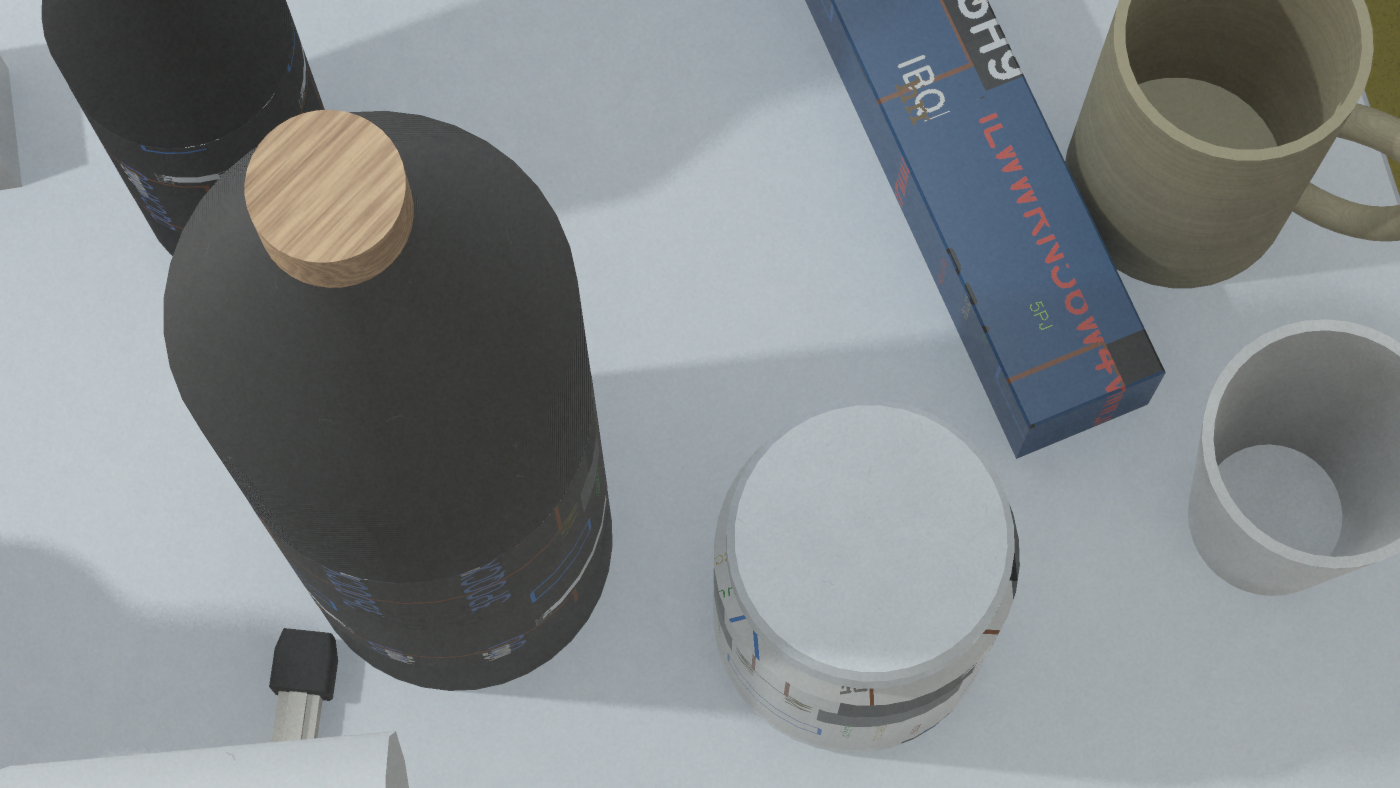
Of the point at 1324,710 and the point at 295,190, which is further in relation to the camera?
the point at 1324,710

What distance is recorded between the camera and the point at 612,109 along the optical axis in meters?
0.889

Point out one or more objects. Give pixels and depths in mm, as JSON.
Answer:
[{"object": "bottle", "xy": [401, 389], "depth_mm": 595}, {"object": "jar", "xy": [862, 574], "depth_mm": 741}]

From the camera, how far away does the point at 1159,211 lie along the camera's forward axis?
0.817m

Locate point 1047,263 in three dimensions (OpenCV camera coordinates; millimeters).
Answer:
(98, -37, 837)

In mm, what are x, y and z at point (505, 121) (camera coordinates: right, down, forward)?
(-58, -81, 888)

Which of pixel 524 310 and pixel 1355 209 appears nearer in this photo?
pixel 524 310

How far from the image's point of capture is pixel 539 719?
84.1 centimetres

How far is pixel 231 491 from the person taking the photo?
859mm

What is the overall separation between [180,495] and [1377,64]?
1.007 m

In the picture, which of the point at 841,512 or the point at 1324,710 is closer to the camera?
the point at 841,512

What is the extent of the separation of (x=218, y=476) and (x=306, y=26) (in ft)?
0.460

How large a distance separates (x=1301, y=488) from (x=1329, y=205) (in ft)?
0.266

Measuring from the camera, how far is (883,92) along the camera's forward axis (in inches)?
33.49

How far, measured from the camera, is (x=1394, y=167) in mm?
1670

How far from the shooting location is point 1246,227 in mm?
823

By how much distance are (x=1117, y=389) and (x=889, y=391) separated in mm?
72

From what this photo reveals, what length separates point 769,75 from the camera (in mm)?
891
